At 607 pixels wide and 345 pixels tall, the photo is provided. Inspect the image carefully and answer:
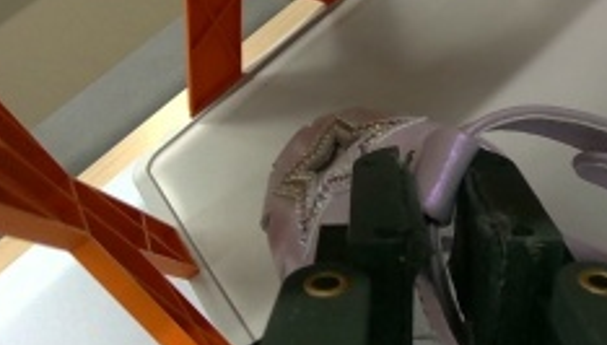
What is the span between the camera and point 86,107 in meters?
1.704

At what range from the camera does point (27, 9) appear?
160.8 centimetres

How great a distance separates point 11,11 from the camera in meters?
1.596

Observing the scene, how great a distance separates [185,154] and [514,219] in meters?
0.265

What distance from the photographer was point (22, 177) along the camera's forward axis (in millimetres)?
153

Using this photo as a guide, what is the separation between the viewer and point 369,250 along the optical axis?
0.077 meters

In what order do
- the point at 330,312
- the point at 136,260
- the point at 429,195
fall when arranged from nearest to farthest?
the point at 330,312, the point at 429,195, the point at 136,260

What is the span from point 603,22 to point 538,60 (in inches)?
1.25

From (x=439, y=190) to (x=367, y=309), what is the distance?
0.119 feet

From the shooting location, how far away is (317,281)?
2.88 inches

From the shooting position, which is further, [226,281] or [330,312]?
[226,281]

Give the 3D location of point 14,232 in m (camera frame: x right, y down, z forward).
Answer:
(-0.065, 0.013, 0.138)

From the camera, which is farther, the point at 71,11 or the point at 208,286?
the point at 71,11

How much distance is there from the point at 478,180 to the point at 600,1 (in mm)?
185

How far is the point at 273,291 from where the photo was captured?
0.218 metres

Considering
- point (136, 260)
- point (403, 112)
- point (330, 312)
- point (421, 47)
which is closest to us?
point (330, 312)

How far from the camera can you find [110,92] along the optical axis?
1699mm

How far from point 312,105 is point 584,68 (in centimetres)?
13.5

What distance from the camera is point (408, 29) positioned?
0.292m

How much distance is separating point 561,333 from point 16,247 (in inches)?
14.51

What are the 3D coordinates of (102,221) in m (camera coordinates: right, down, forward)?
(-0.059, 0.015, 0.180)

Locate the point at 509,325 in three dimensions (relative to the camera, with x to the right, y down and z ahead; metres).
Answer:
(0.029, 0.021, 0.075)
